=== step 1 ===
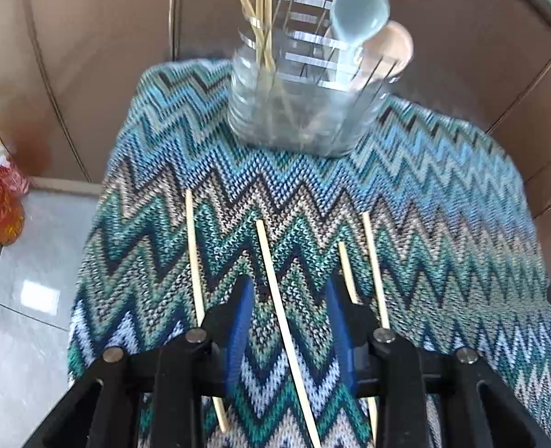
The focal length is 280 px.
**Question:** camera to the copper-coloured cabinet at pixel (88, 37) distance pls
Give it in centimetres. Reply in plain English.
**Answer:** The copper-coloured cabinet at pixel (88, 37) has a depth from the camera of 27.1 centimetres.

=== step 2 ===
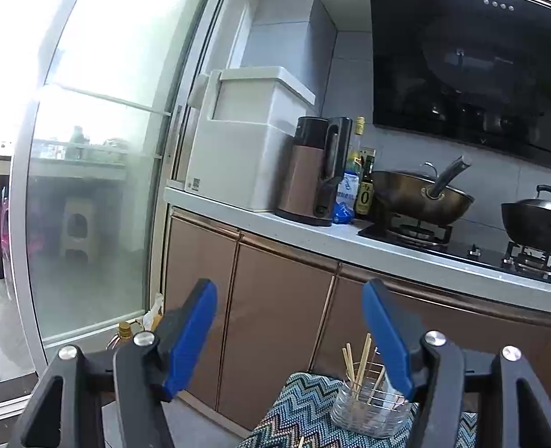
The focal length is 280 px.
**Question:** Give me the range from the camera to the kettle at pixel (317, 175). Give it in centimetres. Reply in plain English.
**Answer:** Measured from the camera, the kettle at pixel (317, 175) is 64.6 centimetres away.

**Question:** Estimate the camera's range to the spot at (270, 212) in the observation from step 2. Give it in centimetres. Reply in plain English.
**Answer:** Looking through the camera, the spot at (270, 212) in the observation from step 2 is about 72.3 centimetres away.

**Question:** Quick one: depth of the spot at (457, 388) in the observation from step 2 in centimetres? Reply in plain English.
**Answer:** The range from the camera to the spot at (457, 388) in the observation from step 2 is 5.2 centimetres.

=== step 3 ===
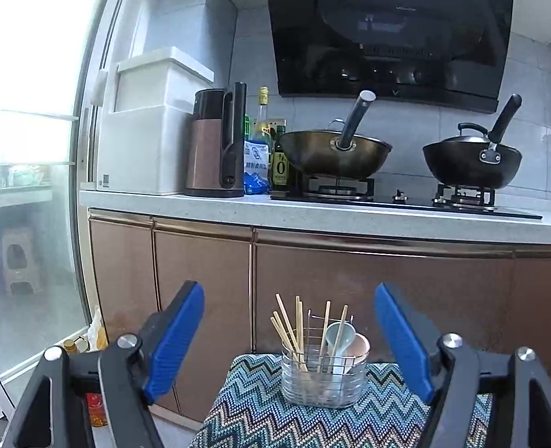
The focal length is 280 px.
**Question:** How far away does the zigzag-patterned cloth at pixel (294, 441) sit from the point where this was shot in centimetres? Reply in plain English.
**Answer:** The estimated depth of the zigzag-patterned cloth at pixel (294, 441) from the camera is 34.7 centimetres.

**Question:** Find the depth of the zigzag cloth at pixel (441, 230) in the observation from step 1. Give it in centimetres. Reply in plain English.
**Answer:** The range from the camera to the zigzag cloth at pixel (441, 230) in the observation from step 1 is 27.7 centimetres.

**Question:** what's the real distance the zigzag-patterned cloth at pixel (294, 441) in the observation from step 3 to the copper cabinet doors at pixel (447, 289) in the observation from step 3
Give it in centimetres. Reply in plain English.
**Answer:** The 3D distance between the zigzag-patterned cloth at pixel (294, 441) in the observation from step 3 and the copper cabinet doors at pixel (447, 289) in the observation from step 3 comes to 40.6 centimetres.

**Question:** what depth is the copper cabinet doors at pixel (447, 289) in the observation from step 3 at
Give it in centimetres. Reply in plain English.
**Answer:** The copper cabinet doors at pixel (447, 289) in the observation from step 3 has a depth from the camera of 48.5 centimetres.

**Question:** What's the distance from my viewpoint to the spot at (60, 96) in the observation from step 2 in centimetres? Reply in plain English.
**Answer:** The depth at the spot at (60, 96) in the observation from step 2 is 56.0 centimetres.

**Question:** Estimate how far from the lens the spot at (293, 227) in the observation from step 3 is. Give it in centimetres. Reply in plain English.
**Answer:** The distance from the camera to the spot at (293, 227) in the observation from step 3 is 53.7 centimetres.

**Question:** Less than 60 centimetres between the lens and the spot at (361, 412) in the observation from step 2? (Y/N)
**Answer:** Y.

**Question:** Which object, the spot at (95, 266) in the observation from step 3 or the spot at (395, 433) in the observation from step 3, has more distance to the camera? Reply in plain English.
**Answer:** Of the spot at (95, 266) in the observation from step 3 and the spot at (395, 433) in the observation from step 3, the camera is farther from the spot at (95, 266) in the observation from step 3.

